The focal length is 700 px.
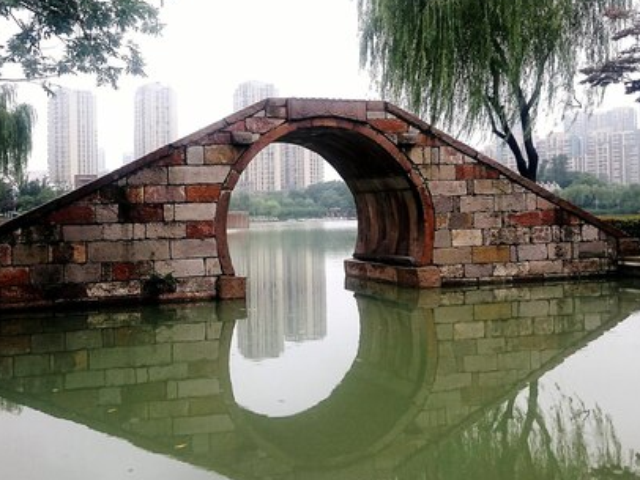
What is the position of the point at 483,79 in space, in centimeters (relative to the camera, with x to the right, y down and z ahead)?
(321, -317, 1376)

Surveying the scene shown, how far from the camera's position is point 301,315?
9.13 meters

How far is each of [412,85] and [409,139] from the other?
3.57 metres

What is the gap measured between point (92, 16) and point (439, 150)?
562 cm

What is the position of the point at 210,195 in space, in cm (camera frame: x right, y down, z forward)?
(-157, -64, 993)

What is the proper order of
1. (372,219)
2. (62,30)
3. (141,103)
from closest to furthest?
(62,30) < (372,219) < (141,103)

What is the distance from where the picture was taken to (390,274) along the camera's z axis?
38.7 feet

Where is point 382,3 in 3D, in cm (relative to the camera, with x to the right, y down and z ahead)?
(124, -472, 1374)

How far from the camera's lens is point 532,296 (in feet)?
33.6

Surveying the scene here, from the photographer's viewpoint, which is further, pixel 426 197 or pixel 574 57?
pixel 574 57

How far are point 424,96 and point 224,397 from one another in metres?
10.2

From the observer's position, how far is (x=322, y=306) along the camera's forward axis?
997 centimetres

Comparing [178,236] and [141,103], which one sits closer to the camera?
[178,236]

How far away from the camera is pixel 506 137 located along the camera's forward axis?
15069mm

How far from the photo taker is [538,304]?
31.1 feet

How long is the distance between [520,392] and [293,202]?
5605cm

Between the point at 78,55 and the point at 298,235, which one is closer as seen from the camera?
the point at 78,55

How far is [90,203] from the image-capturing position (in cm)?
944

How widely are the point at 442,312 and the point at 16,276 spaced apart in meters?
5.58

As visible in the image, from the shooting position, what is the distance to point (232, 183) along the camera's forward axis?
10.0m

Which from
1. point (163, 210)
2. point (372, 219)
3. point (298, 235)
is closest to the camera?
point (163, 210)

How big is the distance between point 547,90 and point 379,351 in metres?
9.97

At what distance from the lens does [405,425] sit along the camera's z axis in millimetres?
4587
